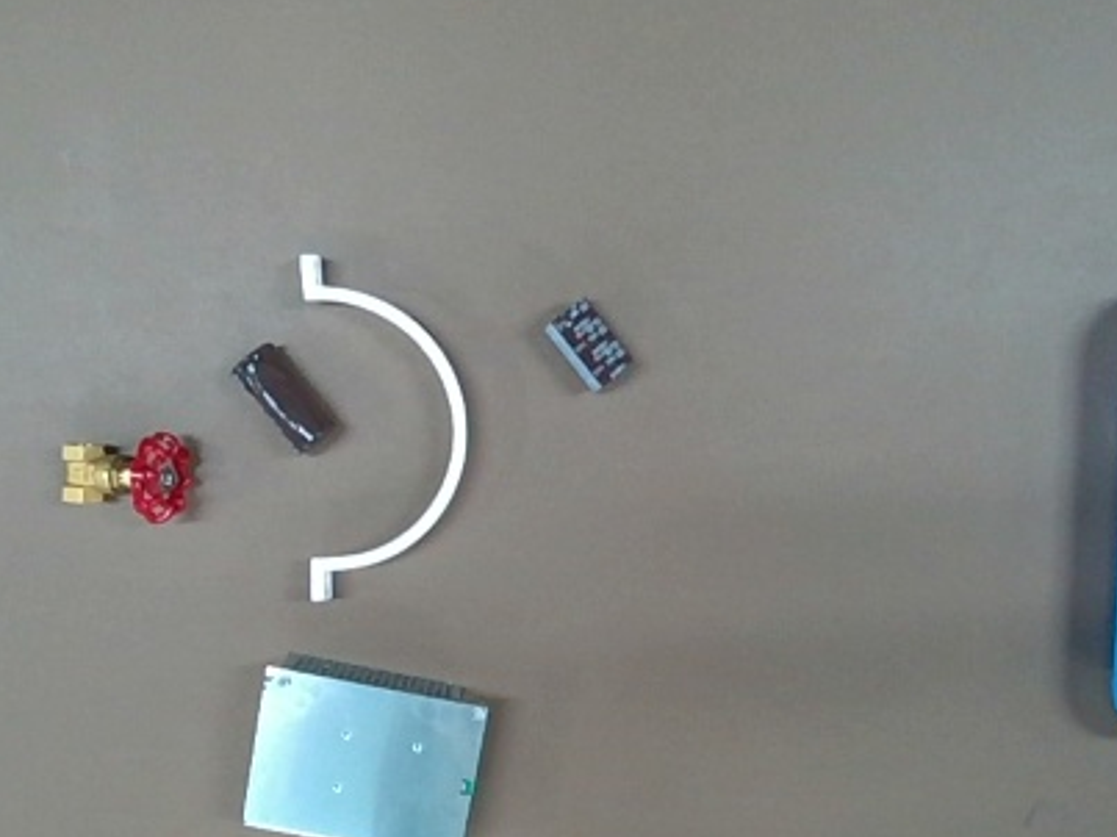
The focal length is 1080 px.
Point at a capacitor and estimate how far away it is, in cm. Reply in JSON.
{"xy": [284, 400], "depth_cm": 60.8}
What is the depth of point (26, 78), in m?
0.610
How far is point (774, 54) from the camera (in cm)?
60.1
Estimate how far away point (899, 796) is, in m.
0.662
